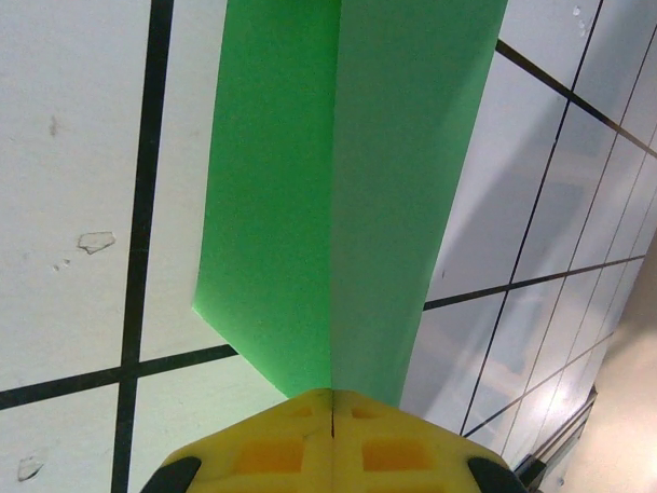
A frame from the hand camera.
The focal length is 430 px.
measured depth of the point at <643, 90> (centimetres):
28.9
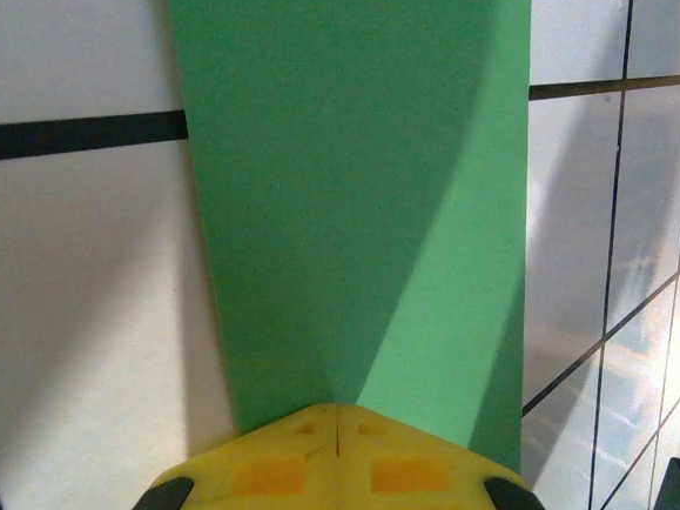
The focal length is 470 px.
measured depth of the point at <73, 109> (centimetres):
5.6
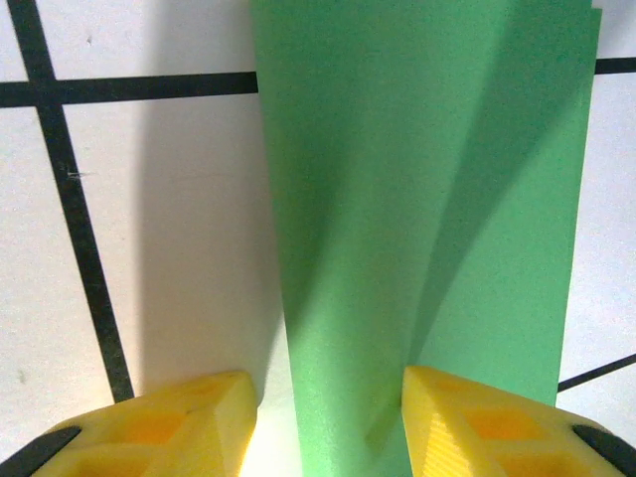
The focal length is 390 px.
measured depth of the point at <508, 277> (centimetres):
10.7
